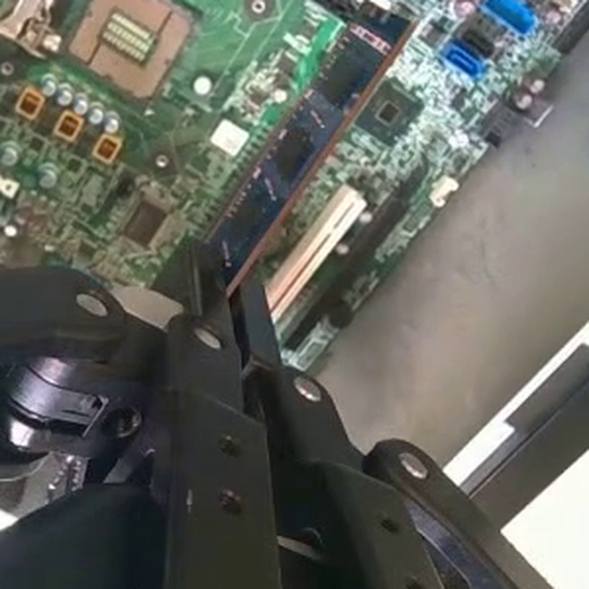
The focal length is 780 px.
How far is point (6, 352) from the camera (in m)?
0.10
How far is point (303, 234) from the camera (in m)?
0.36
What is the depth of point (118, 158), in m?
0.34
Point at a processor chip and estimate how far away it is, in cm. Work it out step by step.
Pixel: (132, 32)
Edge pixels: (87, 9), (173, 60)
Span in the image = sqrt((173 - 87)^2 + (60 - 9)^2) = 100 px
Actual span: about 4.0 cm
Depth = focal length * actual span / span in the image = 780 * 4.0 / 100 = 31.2 cm
